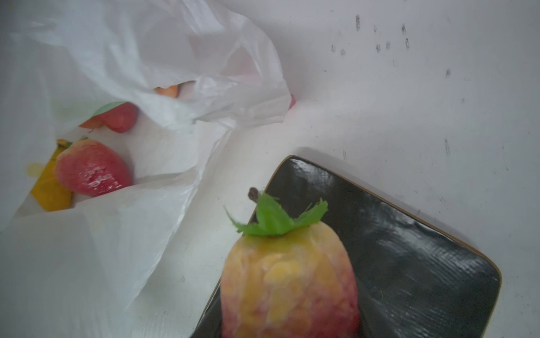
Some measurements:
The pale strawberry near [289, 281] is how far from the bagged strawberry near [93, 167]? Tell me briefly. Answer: Approximately 11 inches.
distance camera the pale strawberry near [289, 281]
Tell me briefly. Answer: 2 inches.
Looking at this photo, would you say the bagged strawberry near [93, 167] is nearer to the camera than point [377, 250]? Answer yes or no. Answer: No.
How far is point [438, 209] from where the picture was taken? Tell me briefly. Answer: Depth: 7 inches.
